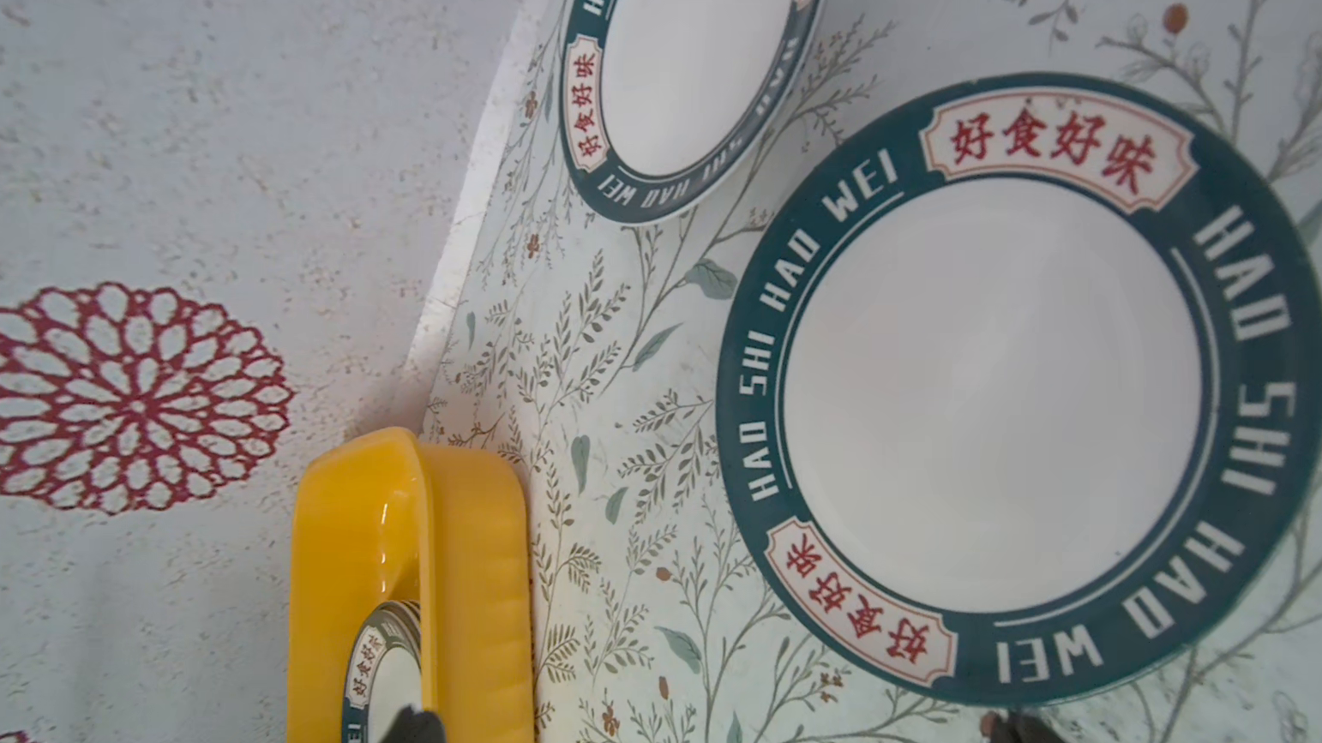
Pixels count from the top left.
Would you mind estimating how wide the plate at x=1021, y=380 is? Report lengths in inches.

Around 7.0 in.

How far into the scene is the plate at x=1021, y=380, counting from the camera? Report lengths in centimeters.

Around 18.4 cm.

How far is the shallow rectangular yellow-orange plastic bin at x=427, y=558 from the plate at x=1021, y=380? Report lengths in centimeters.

Around 27.9 cm.

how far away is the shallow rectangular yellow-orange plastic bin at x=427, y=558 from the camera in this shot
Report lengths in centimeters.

Around 29.0 cm.

